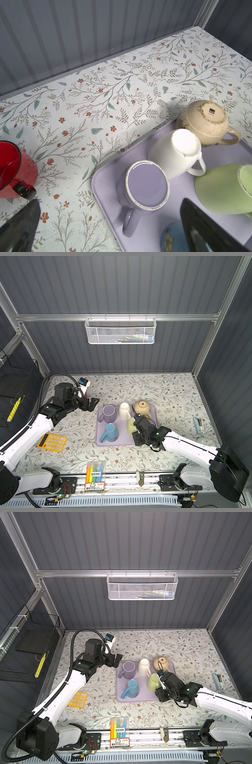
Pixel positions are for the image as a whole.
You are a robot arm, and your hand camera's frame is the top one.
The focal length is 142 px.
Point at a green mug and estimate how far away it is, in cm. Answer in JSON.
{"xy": [231, 191], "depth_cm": 23.6}
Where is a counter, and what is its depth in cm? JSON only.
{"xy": [104, 98], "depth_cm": 42.9}
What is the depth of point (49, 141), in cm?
35.7
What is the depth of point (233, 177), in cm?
23.4
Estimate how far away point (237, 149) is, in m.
0.362
